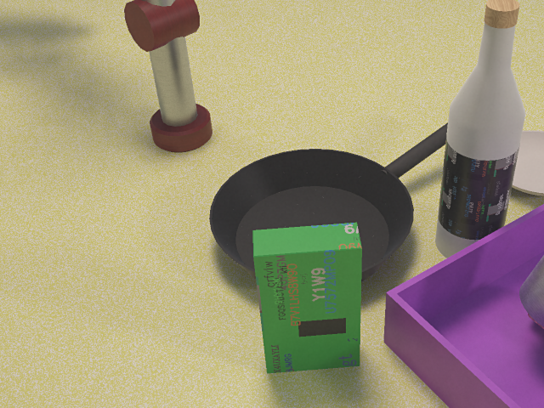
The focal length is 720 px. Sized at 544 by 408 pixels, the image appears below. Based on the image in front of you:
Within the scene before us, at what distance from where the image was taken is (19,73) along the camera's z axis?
1.236 m

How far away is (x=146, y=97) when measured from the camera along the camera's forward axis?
1.151 m

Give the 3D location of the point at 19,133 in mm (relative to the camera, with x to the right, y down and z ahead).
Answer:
(-377, -105, 1092)

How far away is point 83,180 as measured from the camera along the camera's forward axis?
992 mm

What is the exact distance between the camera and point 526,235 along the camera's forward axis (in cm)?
78.1

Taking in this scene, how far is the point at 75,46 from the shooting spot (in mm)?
1301

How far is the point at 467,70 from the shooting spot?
1152 millimetres

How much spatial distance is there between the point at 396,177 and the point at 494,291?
0.186 m

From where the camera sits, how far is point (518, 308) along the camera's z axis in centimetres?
76.2

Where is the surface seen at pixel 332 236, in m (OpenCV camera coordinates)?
(0.053, 0.029, 0.631)

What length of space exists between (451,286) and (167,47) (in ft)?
1.556

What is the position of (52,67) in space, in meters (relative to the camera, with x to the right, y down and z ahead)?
(-0.375, -0.233, 1.246)

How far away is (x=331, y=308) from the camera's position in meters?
0.665

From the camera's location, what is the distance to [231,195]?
89.7 centimetres

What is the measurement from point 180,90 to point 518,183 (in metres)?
0.465
